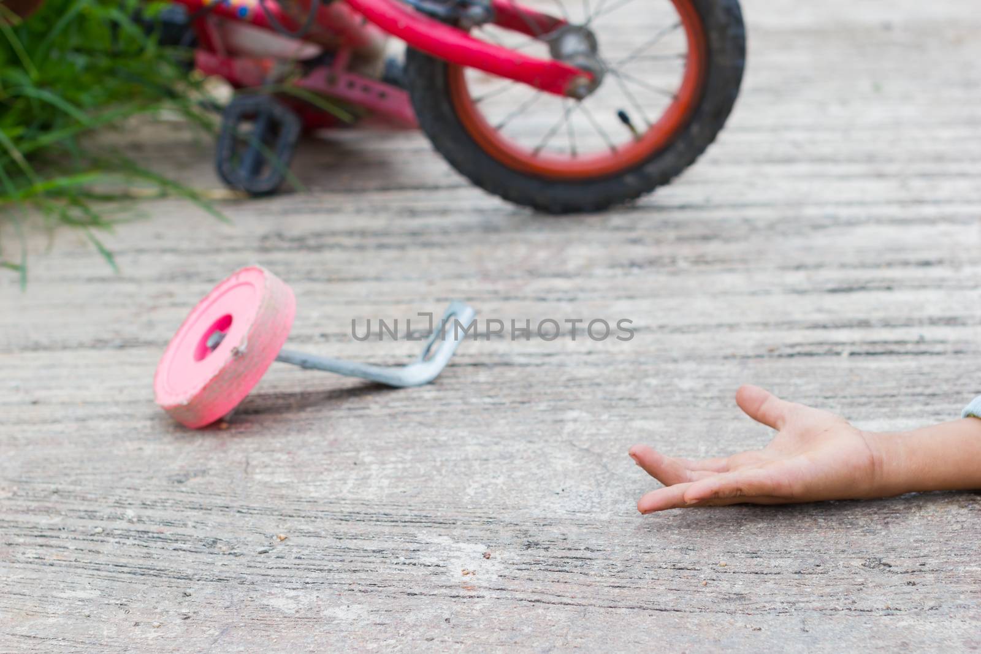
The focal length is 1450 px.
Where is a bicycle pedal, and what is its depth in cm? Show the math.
Pixel: (256, 143)
Opposite edges: (246, 192), (266, 95)
Span in pixels = sqrt((266 - 246)^2 + (192 - 95)^2) = 99 px
Actual span ≈ 7.4 cm
Distance from the camera = focal length * actual span / span in pixels = 1450 * 7.4 / 99 = 108.4 cm
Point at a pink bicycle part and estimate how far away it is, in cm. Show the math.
Pixel: (259, 342)
Opposite edges: (162, 357), (465, 333)
Span in pixels = sqrt((465 - 162)^2 + (357 - 333)^2) = 304 px
Actual span ≈ 16.8 cm
Distance from the camera = focal length * actual span / span in pixels = 1450 * 16.8 / 304 = 80.1 cm
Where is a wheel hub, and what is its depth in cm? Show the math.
Pixel: (579, 57)
Opposite edges: (566, 26), (591, 92)
Span in pixels = sqrt((591 - 566)^2 + (92 - 26)^2) = 71 px
Actual span ≈ 4.9 cm
Distance from the camera = focal length * actual span / span in pixels = 1450 * 4.9 / 71 = 100.1 cm
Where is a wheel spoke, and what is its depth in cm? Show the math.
Pixel: (647, 45)
Opposite edges: (612, 67), (680, 21)
Span in pixels = sqrt((680 - 612)^2 + (67 - 21)^2) = 82 px
Actual span ≈ 7.6 cm
Distance from the camera = focal length * actual span / span in pixels = 1450 * 7.6 / 82 = 134.4 cm
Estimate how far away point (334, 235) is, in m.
1.026
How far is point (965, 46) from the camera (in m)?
1.357
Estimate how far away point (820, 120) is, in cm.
119.3
